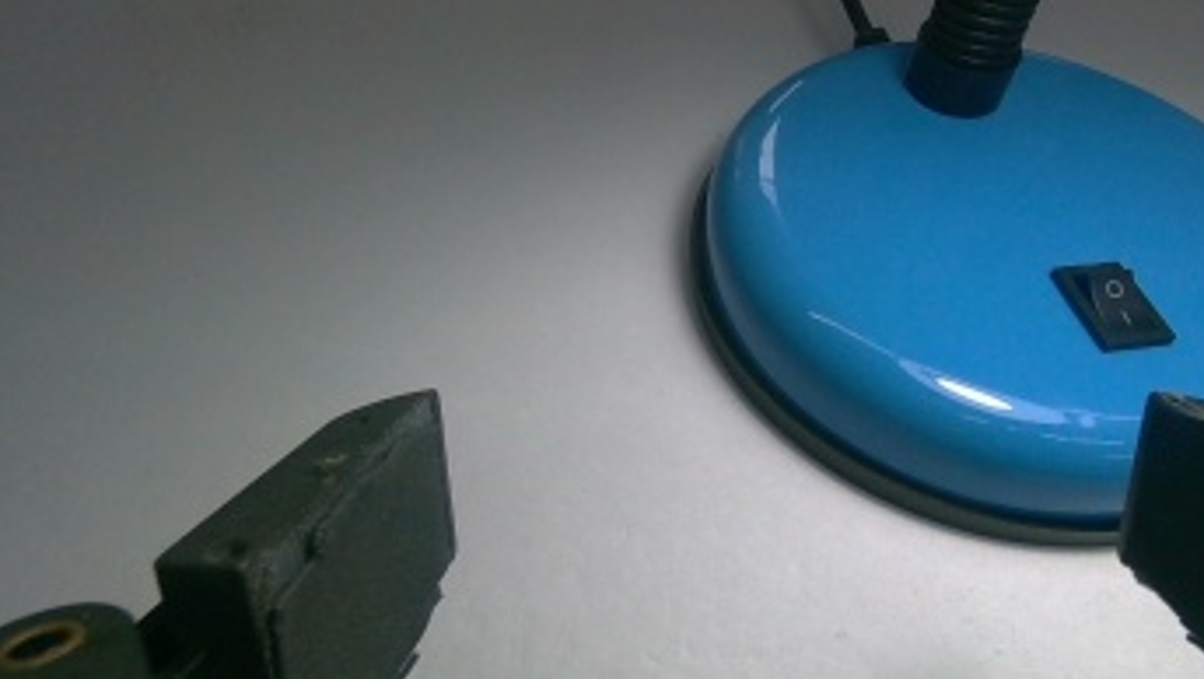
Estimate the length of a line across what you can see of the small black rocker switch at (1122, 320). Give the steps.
True span ≈ 2.0 cm
Edge pixels: (1084, 267), (1143, 349)
Span in pixels = sqrt((1143 - 1084)^2 + (349 - 267)^2) = 101 px
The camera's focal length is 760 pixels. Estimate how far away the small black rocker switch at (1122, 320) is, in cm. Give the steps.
Depth = focal length * true span / span in pixels = 760 * 2.0 / 101 = 15.0 cm
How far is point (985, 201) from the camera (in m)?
0.160
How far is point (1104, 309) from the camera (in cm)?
14.2
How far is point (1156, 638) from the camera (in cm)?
13.1
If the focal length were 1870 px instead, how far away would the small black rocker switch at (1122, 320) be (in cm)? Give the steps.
Depth = focal length * true span / span in pixels = 1870 * 2.0 / 101 = 37.0 cm
